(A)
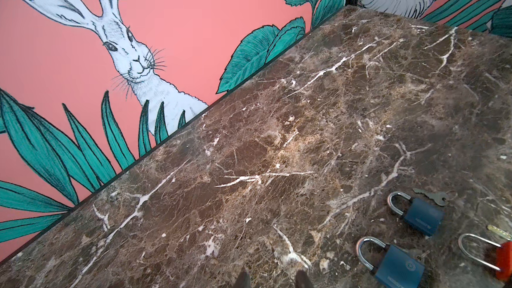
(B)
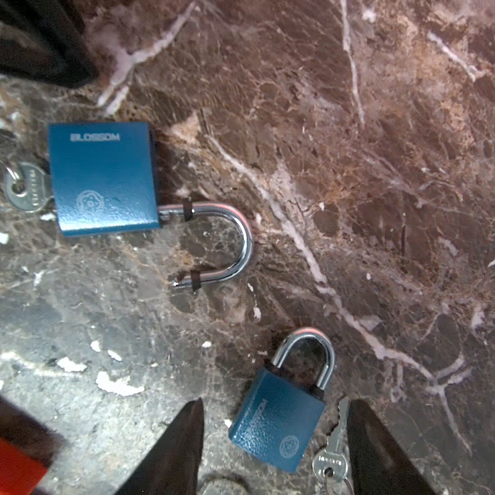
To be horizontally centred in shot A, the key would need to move left.
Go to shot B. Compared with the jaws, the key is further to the left in the image.
